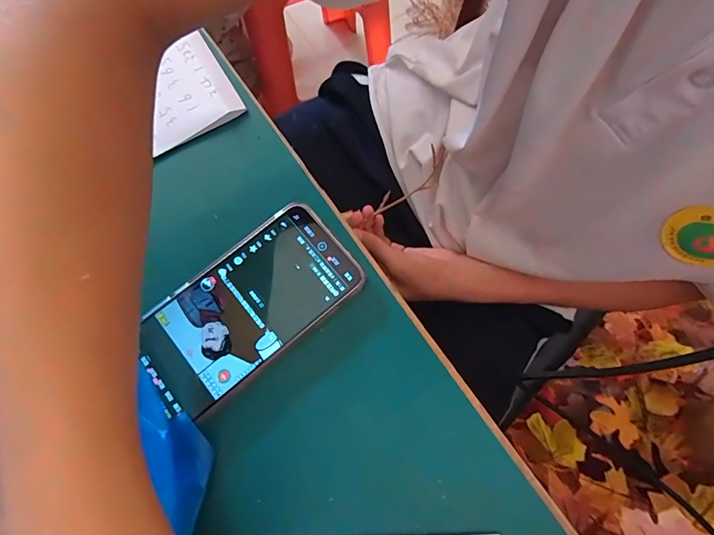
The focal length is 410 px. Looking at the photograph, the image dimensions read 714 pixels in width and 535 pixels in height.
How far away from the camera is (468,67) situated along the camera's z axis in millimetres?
379

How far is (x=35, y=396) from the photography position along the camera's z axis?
129 mm

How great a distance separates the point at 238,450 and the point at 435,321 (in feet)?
0.904

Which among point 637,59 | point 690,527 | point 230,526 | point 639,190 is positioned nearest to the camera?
point 637,59

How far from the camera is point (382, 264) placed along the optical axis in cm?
40.9

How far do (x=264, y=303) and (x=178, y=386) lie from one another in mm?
73

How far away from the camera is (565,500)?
1.459 feet

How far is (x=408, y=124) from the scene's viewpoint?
1.436 ft

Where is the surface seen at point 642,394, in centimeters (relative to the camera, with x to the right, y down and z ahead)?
(50.0, 22.3, 71.2)

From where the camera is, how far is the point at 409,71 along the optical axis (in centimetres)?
43.8

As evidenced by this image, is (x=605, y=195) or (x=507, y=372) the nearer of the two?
(x=605, y=195)

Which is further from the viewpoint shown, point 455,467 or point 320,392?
point 320,392

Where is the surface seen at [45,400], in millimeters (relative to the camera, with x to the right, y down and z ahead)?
(-99, 43, 130)

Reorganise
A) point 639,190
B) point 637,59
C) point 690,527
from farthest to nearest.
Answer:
point 690,527, point 639,190, point 637,59

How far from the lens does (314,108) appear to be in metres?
0.493

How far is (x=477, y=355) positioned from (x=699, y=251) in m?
0.245

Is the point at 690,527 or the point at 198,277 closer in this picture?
the point at 198,277

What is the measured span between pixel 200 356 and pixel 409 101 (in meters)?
0.333

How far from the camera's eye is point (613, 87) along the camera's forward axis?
0.230 meters

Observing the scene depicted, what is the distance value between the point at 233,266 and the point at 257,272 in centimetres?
1.7

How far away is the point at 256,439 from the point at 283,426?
0.018 metres

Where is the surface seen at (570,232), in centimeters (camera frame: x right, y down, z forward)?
(17.4, -2.8, 33.2)

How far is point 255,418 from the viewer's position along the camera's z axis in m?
0.264
